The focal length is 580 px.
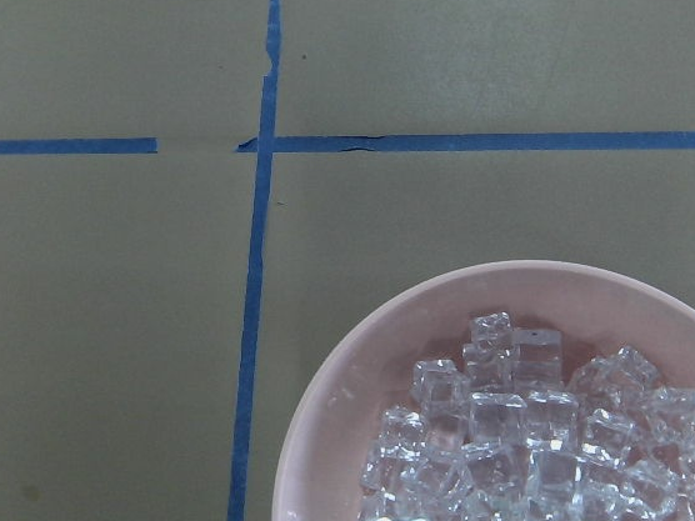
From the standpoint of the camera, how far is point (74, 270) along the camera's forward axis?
0.369 m

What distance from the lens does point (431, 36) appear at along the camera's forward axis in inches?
14.12

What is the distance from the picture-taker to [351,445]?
0.279m

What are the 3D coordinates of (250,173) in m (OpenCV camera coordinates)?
(-0.060, -0.055, 0.362)

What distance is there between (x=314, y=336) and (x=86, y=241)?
16.1cm

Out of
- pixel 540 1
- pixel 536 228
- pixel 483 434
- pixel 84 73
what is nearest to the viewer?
pixel 483 434

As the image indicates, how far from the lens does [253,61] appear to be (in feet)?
1.228

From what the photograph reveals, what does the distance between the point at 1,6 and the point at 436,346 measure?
387 millimetres

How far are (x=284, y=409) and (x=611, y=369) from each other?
176 millimetres

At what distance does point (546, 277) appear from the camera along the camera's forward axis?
234 mm

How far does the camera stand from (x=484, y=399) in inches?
11.04

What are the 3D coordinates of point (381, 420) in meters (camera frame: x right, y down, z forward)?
(0.017, 0.079, 0.285)

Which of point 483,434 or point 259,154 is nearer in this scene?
point 483,434

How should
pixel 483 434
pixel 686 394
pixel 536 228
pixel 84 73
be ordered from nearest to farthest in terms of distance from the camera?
pixel 686 394 < pixel 483 434 < pixel 536 228 < pixel 84 73

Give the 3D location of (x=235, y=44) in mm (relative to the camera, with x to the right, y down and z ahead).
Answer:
(-73, -141, 378)

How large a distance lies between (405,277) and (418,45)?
0.476 feet

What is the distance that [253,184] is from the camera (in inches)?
14.17

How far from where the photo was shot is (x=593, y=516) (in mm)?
254

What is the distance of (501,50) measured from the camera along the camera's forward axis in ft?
1.150

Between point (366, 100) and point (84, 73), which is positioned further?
point (84, 73)

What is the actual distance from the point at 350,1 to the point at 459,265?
18.3cm

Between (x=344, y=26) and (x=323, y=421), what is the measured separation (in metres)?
0.249

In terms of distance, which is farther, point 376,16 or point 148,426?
point 376,16
